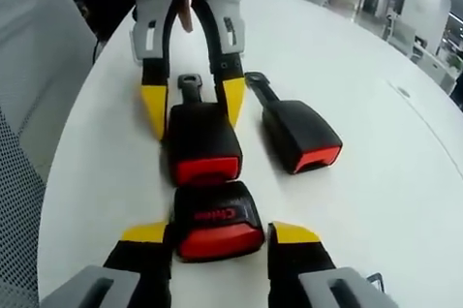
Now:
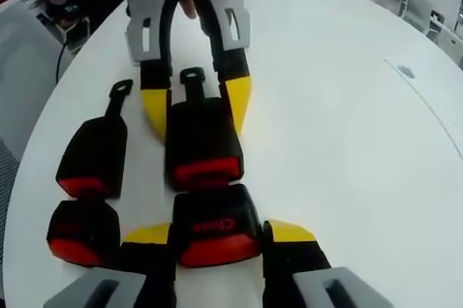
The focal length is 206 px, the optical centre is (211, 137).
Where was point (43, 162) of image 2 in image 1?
[97, 148]
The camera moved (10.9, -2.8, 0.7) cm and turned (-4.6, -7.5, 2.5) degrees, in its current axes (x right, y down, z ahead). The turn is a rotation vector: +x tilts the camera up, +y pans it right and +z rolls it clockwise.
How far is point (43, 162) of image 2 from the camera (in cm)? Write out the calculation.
Same point in image 1: (97, 148)
Lens distortion: too large to triangulate
Depth: about 17.4 cm
